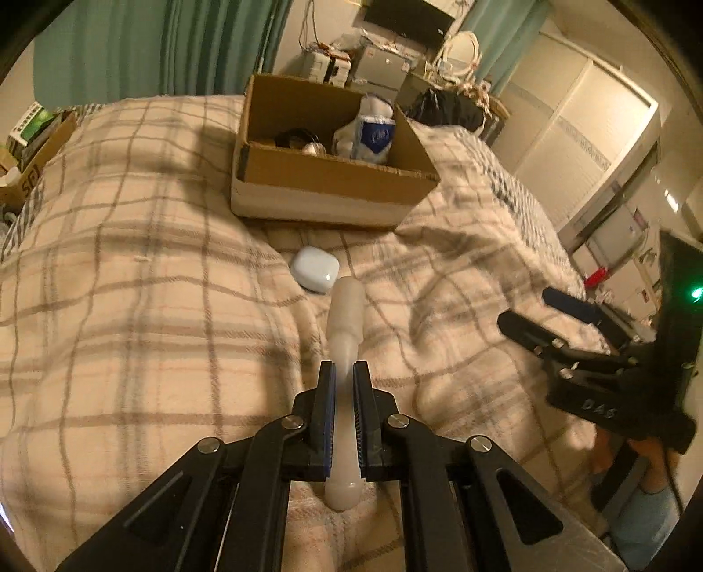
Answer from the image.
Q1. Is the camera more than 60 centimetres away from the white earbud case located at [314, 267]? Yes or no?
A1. No

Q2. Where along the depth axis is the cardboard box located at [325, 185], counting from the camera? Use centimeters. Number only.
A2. 24.5

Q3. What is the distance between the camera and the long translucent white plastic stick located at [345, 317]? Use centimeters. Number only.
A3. 13.8

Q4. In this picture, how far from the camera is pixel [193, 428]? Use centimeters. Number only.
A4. 10.8

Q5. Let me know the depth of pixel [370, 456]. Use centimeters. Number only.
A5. 7.0

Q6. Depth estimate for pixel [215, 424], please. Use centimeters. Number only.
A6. 11.6

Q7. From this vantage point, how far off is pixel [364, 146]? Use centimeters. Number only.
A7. 30.3

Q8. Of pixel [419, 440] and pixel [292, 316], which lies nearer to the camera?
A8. pixel [419, 440]

